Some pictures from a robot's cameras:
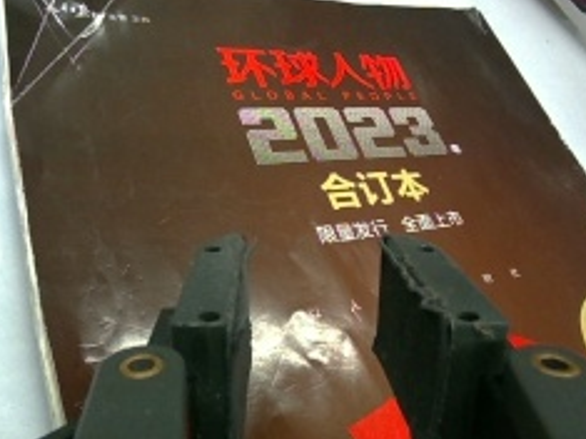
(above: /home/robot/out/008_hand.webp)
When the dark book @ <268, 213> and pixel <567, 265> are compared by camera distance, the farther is pixel <567, 265>.
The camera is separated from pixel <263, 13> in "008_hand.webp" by 20.8 centimetres.
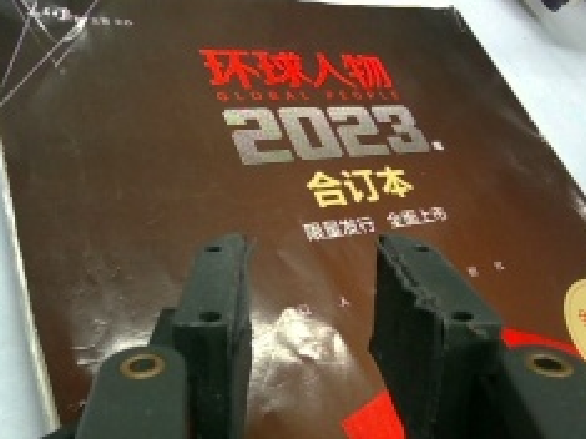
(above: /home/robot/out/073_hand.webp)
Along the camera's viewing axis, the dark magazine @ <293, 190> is 17.0 centimetres out.
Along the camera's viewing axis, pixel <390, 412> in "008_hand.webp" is 14.0 centimetres out.
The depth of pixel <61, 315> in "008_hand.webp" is 12.0 centimetres.
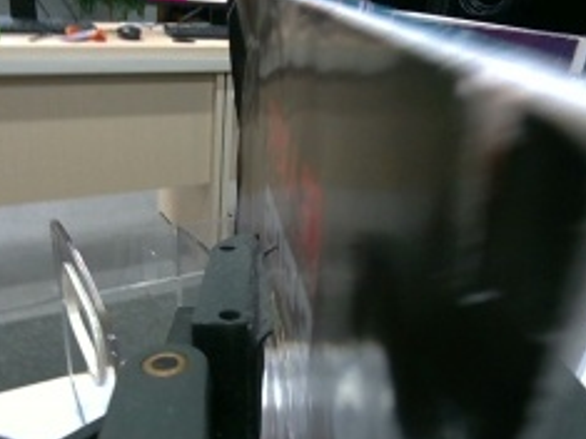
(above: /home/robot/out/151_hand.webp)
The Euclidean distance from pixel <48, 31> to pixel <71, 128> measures 29.1 centimetres.
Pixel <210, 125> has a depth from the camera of 160.9 centimetres.
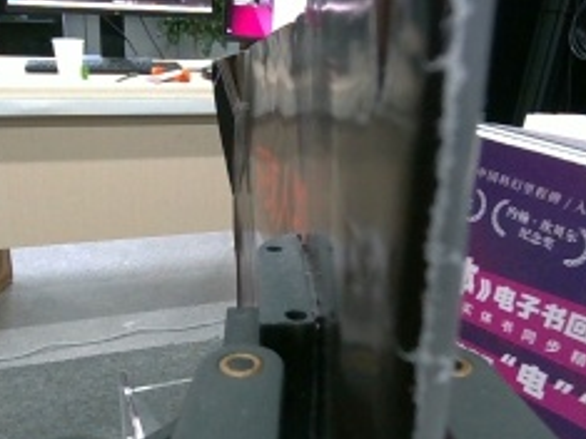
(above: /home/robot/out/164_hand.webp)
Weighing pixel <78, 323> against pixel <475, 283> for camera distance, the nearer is pixel <475, 283>.
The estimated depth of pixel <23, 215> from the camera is 133.9 centimetres.
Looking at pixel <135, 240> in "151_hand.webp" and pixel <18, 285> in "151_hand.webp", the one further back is pixel <135, 240> in "151_hand.webp".
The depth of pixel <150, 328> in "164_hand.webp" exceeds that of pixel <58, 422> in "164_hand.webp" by 40.5 centimetres.
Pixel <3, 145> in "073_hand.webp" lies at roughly 13.8 centimetres from the camera.
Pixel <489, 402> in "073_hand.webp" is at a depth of 7.2 centimetres.
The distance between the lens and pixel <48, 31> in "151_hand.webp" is 146.2 centimetres.
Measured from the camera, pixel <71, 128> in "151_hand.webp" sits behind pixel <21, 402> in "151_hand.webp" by 103.5 centimetres.
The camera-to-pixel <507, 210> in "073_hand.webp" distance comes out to 20.8 centimetres.
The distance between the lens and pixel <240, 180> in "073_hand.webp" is 16.5 centimetres.
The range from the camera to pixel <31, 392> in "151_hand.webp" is 38.6 centimetres.
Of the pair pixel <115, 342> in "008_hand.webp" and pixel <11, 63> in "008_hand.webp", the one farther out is pixel <11, 63> in "008_hand.webp".
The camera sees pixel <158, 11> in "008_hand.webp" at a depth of 18.6 centimetres.
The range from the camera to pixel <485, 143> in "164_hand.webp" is 21.0 centimetres.
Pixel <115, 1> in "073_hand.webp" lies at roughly 18.4 centimetres from the camera.
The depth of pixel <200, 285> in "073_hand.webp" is 8.4 centimetres.
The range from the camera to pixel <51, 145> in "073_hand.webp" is 14.4 centimetres.
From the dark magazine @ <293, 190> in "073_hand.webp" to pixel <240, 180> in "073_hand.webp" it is 1.7 centimetres.
